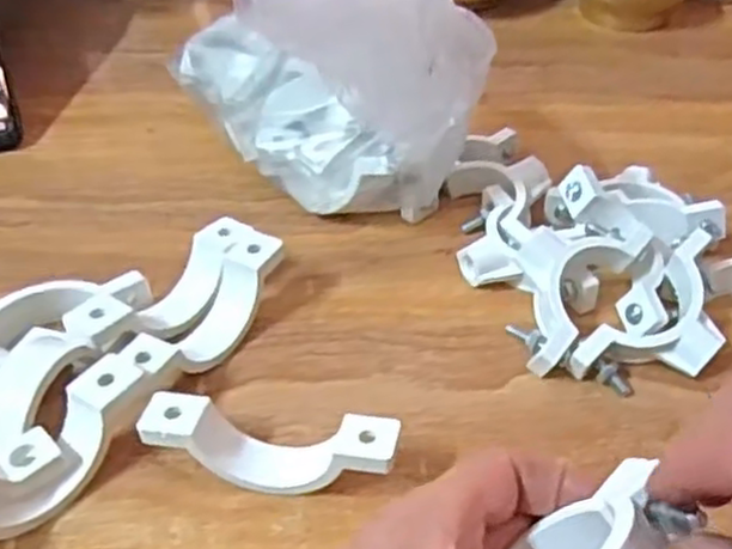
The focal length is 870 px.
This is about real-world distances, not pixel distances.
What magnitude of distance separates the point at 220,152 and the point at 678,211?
25.5cm

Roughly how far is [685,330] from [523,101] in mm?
247

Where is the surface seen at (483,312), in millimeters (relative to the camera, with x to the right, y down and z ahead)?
(54, 17, 390)

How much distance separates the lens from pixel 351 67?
38.8 cm

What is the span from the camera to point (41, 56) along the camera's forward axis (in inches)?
24.71

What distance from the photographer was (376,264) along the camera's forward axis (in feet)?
1.389

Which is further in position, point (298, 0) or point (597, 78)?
point (597, 78)

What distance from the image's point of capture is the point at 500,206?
42.8cm

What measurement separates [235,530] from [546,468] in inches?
4.94

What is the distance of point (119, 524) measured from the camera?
0.314 metres

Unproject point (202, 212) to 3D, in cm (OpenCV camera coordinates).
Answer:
(-8.3, -3.2, 46.4)

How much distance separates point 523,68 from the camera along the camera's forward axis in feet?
1.920

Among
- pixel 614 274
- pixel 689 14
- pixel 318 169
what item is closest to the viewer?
pixel 614 274

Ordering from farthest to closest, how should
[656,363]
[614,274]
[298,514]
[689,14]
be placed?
[689,14], [614,274], [656,363], [298,514]

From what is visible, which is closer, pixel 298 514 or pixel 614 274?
pixel 298 514

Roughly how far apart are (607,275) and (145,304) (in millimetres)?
207

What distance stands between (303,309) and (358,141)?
88 mm

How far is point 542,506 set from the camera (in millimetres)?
234

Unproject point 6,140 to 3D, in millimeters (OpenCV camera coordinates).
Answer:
(-196, -74, 511)

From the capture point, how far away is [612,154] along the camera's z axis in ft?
1.650

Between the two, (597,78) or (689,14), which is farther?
(689,14)

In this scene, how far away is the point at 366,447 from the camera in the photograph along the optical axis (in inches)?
11.78

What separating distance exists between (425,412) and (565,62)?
340 millimetres
